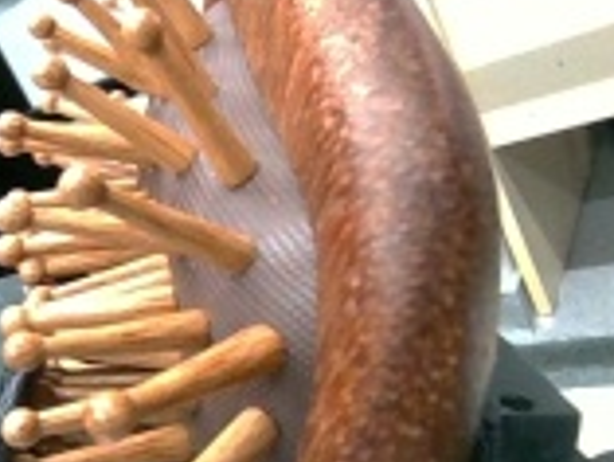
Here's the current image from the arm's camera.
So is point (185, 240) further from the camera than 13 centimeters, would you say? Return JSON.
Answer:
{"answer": false}
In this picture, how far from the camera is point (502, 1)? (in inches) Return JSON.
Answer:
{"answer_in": 50.3}
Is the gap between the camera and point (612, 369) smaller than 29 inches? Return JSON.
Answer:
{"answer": false}
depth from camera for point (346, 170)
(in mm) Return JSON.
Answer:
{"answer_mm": 72}
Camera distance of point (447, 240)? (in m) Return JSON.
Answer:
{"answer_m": 0.069}
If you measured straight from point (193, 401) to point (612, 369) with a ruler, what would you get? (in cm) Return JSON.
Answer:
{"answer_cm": 133.6}
